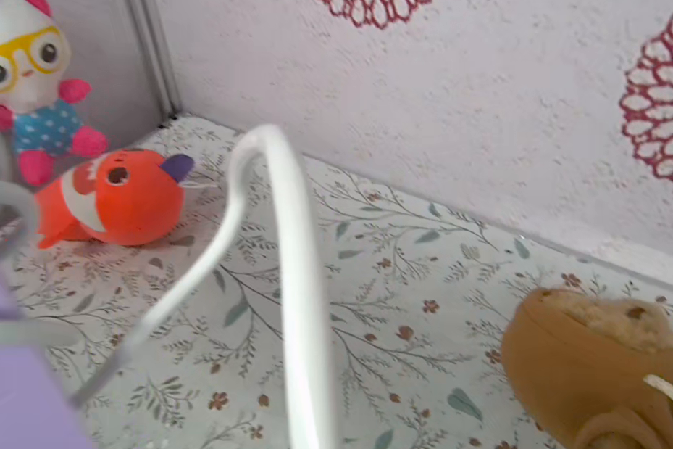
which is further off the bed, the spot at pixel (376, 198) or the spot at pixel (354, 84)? spot at pixel (354, 84)
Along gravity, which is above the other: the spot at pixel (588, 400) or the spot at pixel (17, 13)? spot at pixel (17, 13)
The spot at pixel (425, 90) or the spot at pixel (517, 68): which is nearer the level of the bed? spot at pixel (425, 90)
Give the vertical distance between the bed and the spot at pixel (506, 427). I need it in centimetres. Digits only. 0.0
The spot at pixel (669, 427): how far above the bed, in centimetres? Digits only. 9.3
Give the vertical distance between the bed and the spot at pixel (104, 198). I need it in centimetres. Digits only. 8.4
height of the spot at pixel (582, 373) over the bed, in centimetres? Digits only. 7.3
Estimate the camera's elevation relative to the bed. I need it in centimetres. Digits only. 36.9
